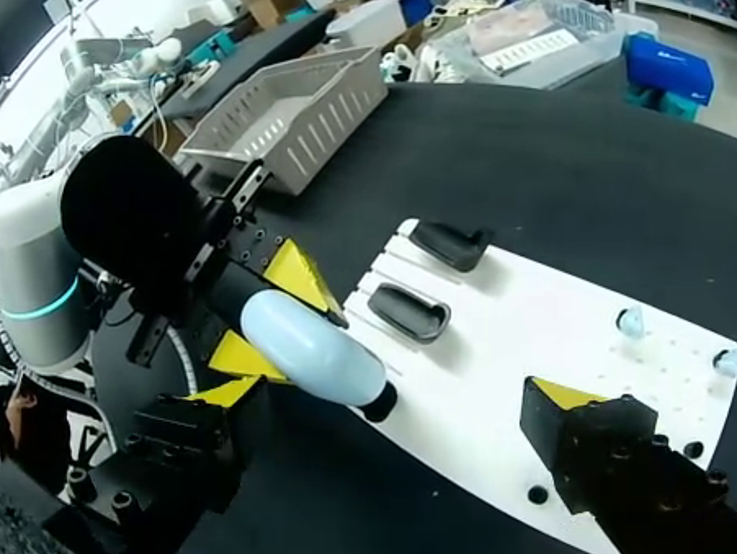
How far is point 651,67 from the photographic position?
673mm

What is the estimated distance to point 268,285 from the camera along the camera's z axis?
0.143 m

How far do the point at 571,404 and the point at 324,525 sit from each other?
216 mm

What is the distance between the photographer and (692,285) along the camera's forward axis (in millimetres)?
166

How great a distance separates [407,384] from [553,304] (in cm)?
11.3

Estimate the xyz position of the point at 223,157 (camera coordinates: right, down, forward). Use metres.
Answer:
(-0.199, -0.157, 0.416)

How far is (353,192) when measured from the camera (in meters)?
0.371

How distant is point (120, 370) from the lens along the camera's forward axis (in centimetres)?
42.8

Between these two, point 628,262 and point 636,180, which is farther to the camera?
point 636,180

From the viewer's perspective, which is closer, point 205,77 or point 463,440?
point 463,440

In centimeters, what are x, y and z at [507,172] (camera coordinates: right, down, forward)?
(12.9, -9.7, 29.2)

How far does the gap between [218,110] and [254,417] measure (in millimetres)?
657

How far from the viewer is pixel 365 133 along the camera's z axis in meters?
0.429

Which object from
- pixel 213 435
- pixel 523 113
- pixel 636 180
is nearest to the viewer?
pixel 213 435

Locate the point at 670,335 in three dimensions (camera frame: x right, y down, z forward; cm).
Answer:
(19.2, 4.2, 15.6)

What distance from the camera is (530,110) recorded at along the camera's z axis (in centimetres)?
32.0

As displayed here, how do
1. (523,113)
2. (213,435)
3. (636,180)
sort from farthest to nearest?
(523,113), (636,180), (213,435)

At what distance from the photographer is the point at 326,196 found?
38.9 centimetres

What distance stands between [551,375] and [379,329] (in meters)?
0.129

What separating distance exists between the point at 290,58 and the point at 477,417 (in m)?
1.376

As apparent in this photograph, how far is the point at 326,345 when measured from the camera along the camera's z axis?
10.3 centimetres

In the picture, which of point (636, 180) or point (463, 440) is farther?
point (636, 180)

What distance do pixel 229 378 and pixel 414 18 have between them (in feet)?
10.734
